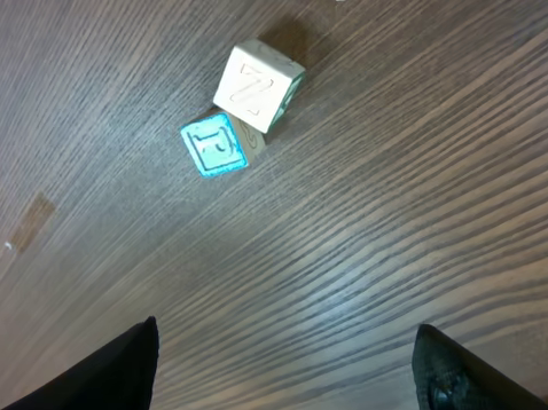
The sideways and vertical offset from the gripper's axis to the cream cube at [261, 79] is 11 mm left and 53 mm up.
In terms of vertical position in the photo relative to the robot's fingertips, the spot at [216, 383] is further down.
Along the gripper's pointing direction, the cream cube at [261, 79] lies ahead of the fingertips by 104 mm.
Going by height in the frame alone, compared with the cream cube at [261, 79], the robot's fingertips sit lower.
